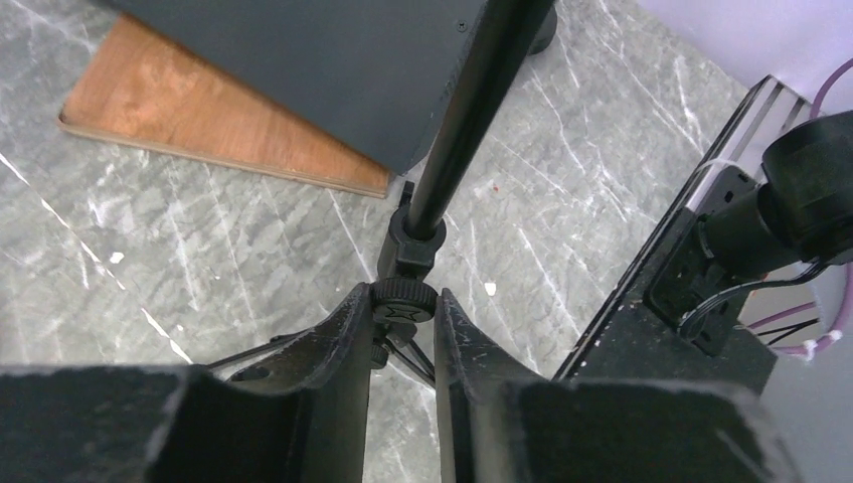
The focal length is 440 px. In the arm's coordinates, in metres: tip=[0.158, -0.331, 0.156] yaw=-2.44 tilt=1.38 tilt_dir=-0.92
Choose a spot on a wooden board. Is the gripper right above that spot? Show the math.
Wooden board: at (152, 101)
Spot straight below the gripper: (407, 295)
Error right in the image ≈ -0.160 m
Error up in the image ≈ 0.172 m
Image right, in the arm's axes = (cos(yaw), sin(yaw)) = (cos(-2.44), sin(-2.44)) = (-0.764, -0.645)
Image up, in the arm's axes = (-sin(yaw), cos(yaw)) = (0.645, -0.764)
Move = error right × image right + error up × image up = -0.160 × (-0.764, -0.645) + 0.172 × (0.645, -0.764) = (0.233, -0.028) m
New position = tip + move = (0.158, -0.331) + (0.233, -0.028) = (0.391, -0.359) m
Distance to move = √(0.233² + (-0.028)²) = 0.235 m
Lined up (within 0.02 m)? 0.235 ≥ 0.02, so no
